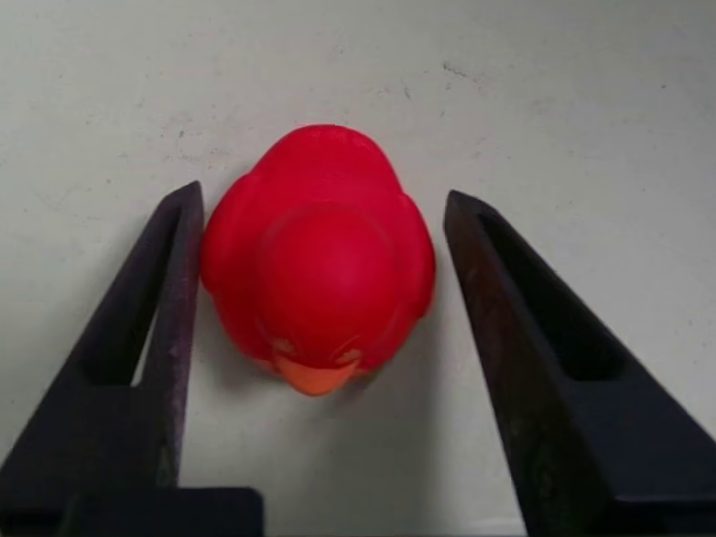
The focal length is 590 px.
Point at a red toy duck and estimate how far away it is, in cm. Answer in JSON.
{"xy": [323, 257], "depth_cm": 10.0}
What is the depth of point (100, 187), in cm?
13.7
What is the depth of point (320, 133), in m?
0.13
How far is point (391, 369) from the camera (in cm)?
12.6
